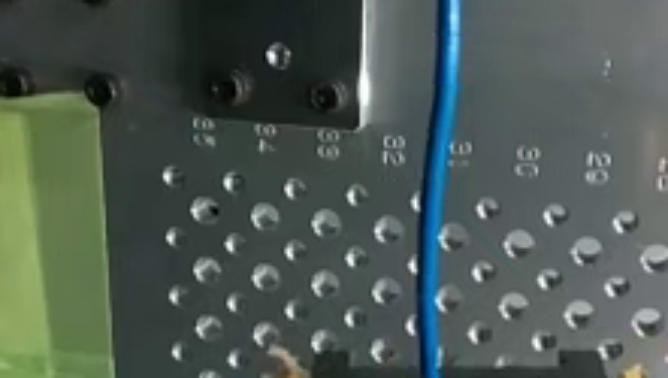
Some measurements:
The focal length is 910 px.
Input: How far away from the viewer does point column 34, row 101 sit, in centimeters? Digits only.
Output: 30.2
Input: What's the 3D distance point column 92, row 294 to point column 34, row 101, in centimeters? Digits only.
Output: 6.5
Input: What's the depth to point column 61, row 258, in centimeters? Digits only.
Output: 31.5
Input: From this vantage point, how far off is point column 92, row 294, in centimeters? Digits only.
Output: 31.5
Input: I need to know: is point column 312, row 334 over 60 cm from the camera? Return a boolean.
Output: False
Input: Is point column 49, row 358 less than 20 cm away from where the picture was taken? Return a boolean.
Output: False
